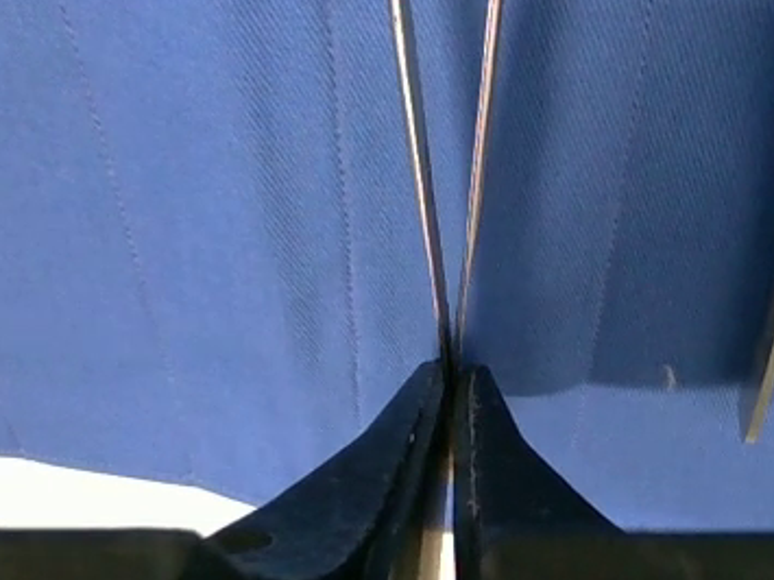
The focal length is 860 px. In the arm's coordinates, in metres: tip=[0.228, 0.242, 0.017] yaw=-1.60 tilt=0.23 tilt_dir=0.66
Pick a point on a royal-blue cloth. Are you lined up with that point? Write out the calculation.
Royal-blue cloth: at (97, 227)
Where the gripper would land: (457, 367)
Error right in the picture ≈ -0.060 m
Error up in the picture ≈ 0.025 m
Picture right, in the arm's axes = (cos(yaw), sin(yaw)) = (cos(-1.60), sin(-1.60)) = (-0.029, -1.000)
Picture up, in the arm's axes = (-sin(yaw), cos(yaw)) = (1.000, -0.029)
Move = error right * picture right + error up * picture up = -0.060 * (-0.029, -1.000) + 0.025 * (1.000, -0.029) = (0.027, 0.059) m
Goal = tip + move = (0.228, 0.242) + (0.027, 0.059) = (0.255, 0.301) m
Distance to move = sqrt(0.027^2 + 0.059^2) = 0.065 m
Lined up (within 0.02 m)? 0.065 >= 0.02, so no
